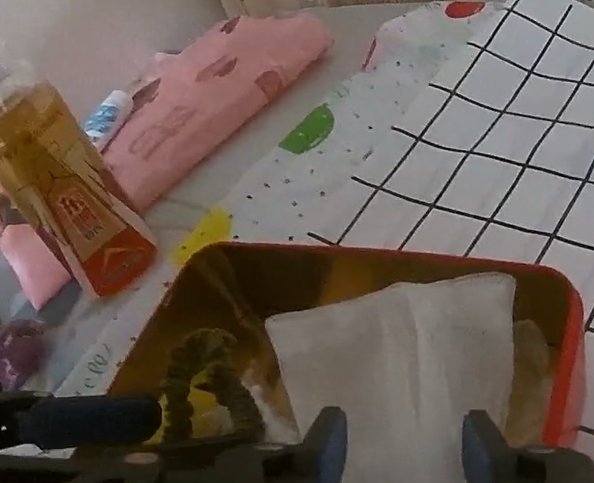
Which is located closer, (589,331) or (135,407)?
(135,407)

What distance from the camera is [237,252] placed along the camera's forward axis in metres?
0.282

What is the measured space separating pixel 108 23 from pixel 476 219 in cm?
54.9

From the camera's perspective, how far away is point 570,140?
0.330 metres

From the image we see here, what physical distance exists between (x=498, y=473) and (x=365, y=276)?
0.548 feet

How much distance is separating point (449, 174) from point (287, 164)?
0.127 metres

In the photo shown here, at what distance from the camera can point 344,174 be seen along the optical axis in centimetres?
39.5

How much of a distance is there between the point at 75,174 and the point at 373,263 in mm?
212

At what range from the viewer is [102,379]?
0.349 m

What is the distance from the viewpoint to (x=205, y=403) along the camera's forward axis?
0.712ft

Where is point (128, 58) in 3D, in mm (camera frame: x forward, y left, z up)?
(700, 219, 229)

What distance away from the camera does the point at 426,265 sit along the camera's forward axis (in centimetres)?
22.8

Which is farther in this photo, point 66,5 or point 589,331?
point 66,5

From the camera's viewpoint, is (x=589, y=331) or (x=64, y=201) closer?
(x=589, y=331)

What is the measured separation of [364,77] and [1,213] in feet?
1.171

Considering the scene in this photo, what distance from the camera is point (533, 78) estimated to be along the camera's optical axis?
385 mm

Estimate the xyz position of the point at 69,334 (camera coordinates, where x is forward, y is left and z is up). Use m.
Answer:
(0.400, 0.167, -0.063)

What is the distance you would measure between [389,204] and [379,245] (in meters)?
0.031

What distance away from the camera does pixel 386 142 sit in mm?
384

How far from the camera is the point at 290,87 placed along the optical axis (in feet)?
1.686

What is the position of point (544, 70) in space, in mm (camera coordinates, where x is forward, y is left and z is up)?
(386, -174, 127)

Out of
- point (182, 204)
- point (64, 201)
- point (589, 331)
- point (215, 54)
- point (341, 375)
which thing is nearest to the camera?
point (341, 375)

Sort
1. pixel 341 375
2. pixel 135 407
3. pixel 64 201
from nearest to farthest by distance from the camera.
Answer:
pixel 341 375, pixel 135 407, pixel 64 201
